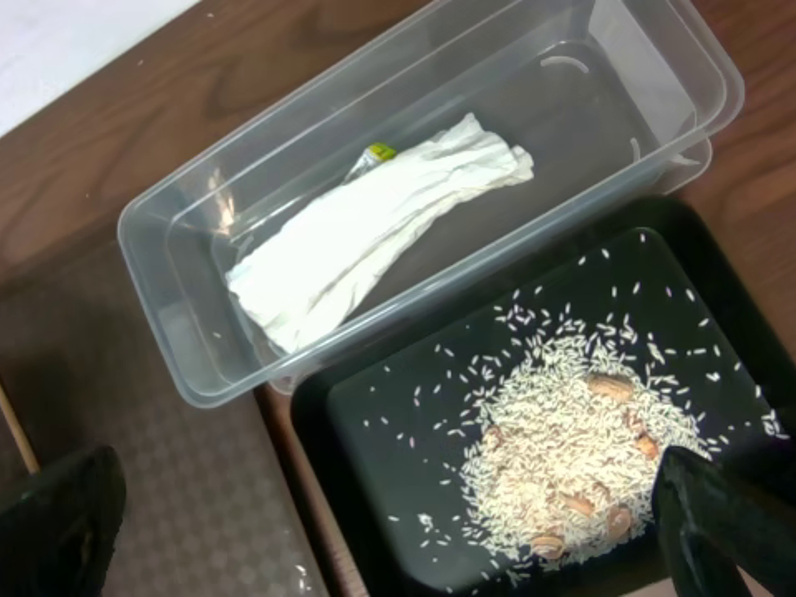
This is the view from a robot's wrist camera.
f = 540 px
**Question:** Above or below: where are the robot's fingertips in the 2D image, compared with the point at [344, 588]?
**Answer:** The robot's fingertips appear above the point at [344, 588] in the 2D image.

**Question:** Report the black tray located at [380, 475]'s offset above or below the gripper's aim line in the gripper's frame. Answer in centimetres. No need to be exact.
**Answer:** It's 19 centimetres down.

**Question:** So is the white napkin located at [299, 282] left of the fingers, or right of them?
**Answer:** That's left.

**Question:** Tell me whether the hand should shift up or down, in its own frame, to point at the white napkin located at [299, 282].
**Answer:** You'd move down.

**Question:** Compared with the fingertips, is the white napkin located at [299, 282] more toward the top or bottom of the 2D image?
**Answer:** The white napkin located at [299, 282] is nearer the top of the 2D image than the fingertips.

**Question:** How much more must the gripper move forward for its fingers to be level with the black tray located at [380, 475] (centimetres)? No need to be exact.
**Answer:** The black tray located at [380, 475]: 21 centimetres.

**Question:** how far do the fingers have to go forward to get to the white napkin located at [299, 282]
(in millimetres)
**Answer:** 250 millimetres.

